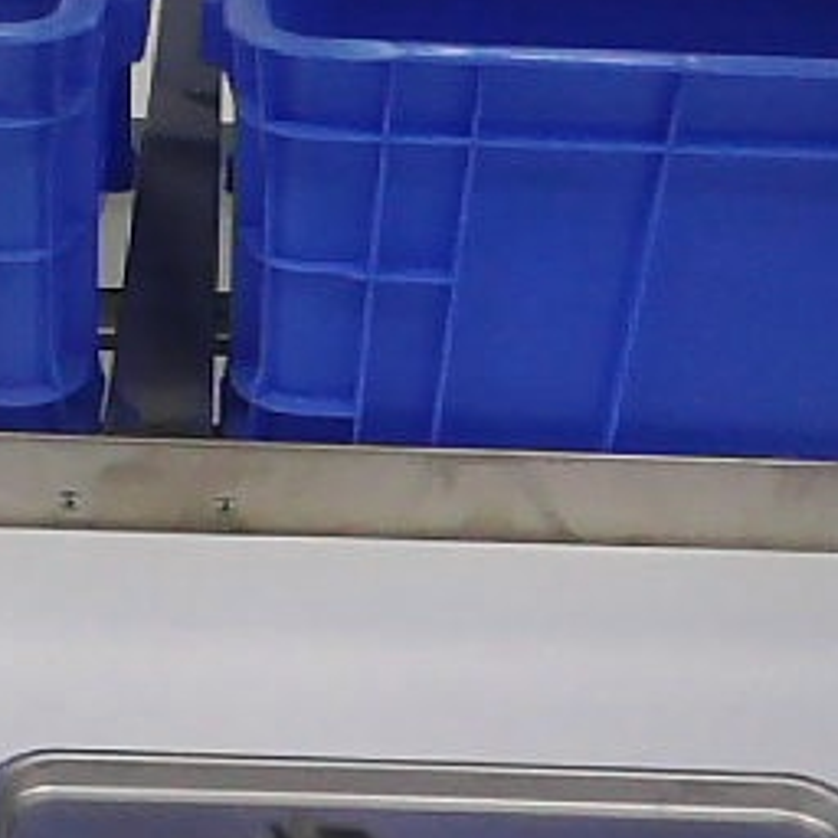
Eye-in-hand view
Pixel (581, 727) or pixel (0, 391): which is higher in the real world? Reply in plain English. The one that's higher is pixel (0, 391).
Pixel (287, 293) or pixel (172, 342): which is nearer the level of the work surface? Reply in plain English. Of pixel (287, 293) and pixel (172, 342), pixel (172, 342) is lower.
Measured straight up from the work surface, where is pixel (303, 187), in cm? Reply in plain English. Relative to the work surface, the height of pixel (303, 187) is 12.9 centimetres.
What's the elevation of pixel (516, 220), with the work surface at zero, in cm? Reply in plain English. Measured up from the work surface, pixel (516, 220) is at 12.0 centimetres.
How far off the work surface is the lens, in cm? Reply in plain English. The camera is 26.8 centimetres above the work surface.
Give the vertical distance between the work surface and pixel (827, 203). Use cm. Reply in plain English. Measured up from the work surface, pixel (827, 203) is at 13.1 centimetres.
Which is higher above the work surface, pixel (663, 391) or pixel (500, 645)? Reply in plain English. The one that's higher is pixel (663, 391).
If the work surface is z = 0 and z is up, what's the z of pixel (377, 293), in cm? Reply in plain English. Relative to the work surface, the height of pixel (377, 293) is 9.2 centimetres.
